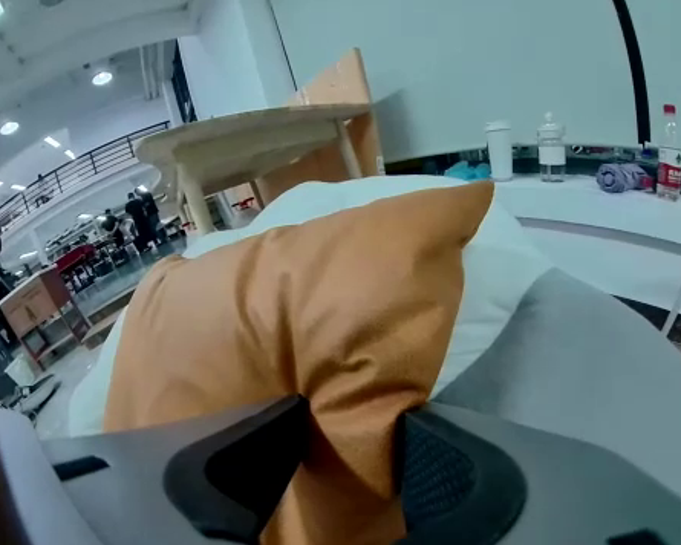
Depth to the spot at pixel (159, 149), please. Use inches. Roughly 18.4 inches from the viewpoint.
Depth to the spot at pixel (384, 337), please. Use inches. Roughly 3.7 inches from the viewpoint.
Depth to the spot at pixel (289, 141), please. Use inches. Roughly 28.9 inches from the viewpoint.
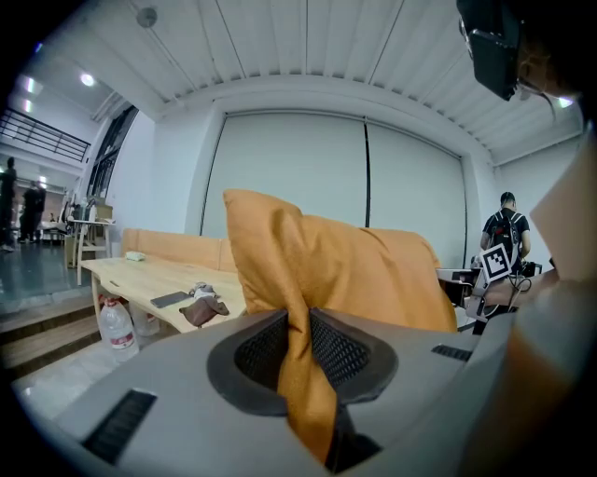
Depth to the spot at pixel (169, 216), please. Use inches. Roughly 45.8 inches from the viewpoint.
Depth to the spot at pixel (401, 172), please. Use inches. Roughly 51.1 inches from the viewpoint.
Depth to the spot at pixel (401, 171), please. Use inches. Roughly 51.1 inches from the viewpoint.
